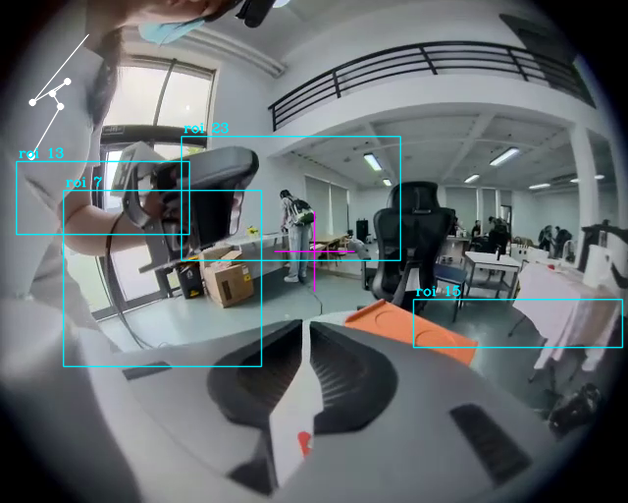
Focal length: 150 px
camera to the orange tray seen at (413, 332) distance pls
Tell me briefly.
Roughly 23 cm.
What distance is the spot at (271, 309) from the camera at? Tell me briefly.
That's 164 cm.
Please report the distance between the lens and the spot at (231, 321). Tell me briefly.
140 cm from the camera.
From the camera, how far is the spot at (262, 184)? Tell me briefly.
The camera is 263 cm from the spot at (262, 184).
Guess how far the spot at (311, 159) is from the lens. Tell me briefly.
347 cm from the camera.
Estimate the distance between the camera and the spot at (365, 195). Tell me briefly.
481 cm, roughly.
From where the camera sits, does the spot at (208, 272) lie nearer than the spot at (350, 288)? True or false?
True
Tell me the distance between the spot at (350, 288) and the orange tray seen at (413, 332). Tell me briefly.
approx 201 cm
